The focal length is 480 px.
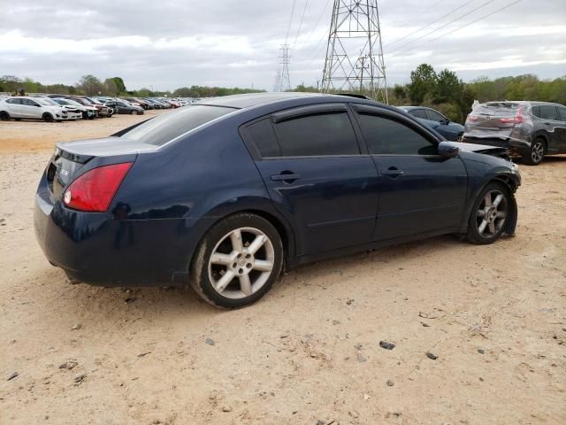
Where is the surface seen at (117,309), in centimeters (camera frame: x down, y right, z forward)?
(72, -123, 356)

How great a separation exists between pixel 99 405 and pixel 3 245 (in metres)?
3.33

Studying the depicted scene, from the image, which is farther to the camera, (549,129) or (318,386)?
(549,129)

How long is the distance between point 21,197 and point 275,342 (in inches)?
237

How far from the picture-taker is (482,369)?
2.84 m

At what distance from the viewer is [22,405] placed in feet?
8.18

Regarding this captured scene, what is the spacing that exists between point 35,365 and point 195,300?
120cm

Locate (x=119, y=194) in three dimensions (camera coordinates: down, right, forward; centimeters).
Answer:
(-12, -104, 305)

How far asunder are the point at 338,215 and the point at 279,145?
76 centimetres

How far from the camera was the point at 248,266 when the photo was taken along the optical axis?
354cm

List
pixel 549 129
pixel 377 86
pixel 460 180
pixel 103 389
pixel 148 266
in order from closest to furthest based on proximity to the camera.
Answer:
pixel 103 389
pixel 148 266
pixel 460 180
pixel 549 129
pixel 377 86

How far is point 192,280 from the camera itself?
133 inches

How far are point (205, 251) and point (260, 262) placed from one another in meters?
0.47

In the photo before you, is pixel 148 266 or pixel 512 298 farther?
pixel 512 298

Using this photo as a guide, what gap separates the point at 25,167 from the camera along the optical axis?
10992mm

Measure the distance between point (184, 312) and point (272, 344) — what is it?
0.79 m

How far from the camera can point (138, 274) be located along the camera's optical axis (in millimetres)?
3188

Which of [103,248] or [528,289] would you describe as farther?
[528,289]

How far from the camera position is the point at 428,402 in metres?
2.54

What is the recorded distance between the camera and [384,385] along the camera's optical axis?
269cm

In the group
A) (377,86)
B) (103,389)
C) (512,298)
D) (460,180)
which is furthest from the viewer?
(377,86)

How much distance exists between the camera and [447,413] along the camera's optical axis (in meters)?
2.45

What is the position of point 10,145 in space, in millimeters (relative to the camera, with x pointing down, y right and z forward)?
(-2393, -9778, 17188)
